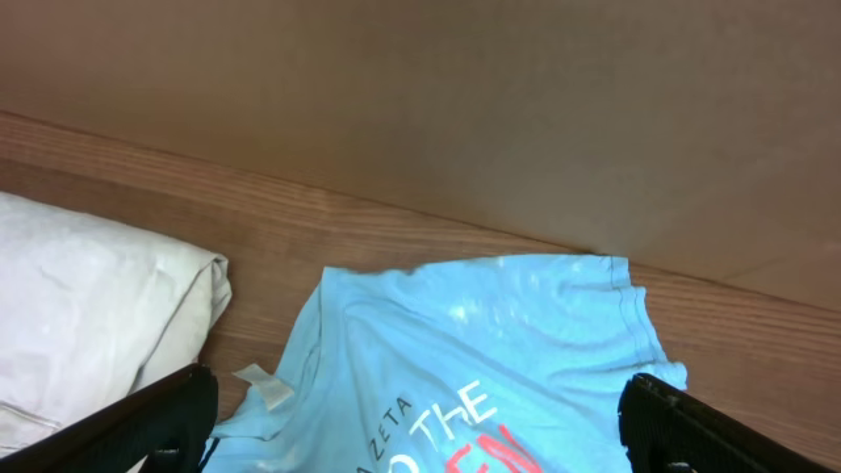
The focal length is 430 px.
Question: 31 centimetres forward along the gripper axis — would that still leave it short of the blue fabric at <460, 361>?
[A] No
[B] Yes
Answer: A

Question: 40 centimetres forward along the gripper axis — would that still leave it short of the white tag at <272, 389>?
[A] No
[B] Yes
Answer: A

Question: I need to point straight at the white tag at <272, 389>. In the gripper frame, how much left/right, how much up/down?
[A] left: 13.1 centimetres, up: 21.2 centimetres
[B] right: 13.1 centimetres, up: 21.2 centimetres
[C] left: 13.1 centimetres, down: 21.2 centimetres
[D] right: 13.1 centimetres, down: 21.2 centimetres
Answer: C

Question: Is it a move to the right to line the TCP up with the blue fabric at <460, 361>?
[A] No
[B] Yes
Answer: B

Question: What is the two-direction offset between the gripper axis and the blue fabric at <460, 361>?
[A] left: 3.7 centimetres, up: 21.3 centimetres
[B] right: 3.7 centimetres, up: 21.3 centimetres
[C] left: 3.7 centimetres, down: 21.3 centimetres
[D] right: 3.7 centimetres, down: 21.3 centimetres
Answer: D

